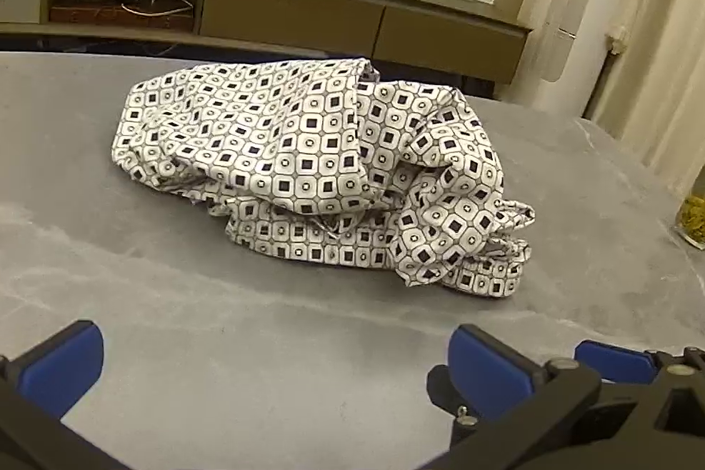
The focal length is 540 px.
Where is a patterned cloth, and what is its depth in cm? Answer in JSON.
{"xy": [321, 161], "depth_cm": 31.6}
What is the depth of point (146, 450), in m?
0.220
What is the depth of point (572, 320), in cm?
35.9
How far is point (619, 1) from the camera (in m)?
1.576
